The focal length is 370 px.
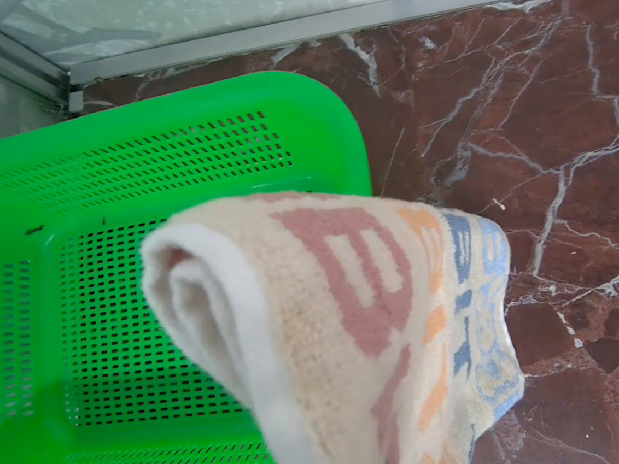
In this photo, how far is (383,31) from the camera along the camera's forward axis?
326mm

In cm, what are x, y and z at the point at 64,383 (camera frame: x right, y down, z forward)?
(-22.8, 13.5, 37.5)

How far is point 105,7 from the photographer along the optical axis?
1.224 feet

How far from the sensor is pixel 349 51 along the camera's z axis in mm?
333

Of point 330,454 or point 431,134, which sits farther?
point 431,134

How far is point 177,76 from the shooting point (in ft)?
1.275

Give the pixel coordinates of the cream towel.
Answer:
[344, 323]

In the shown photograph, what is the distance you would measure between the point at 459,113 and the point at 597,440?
0.254 meters

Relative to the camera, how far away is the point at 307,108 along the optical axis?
0.774 feet

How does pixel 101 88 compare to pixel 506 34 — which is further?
pixel 101 88

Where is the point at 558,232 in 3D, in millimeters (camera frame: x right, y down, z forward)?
(190, 0, 260)

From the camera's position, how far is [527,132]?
27.6 centimetres

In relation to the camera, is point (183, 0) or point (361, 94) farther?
point (183, 0)

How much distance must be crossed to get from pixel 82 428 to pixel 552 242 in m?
0.438

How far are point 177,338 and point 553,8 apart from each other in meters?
0.354

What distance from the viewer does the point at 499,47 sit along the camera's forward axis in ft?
0.957

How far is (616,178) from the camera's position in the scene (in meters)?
0.251

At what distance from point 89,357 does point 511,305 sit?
37.7 centimetres
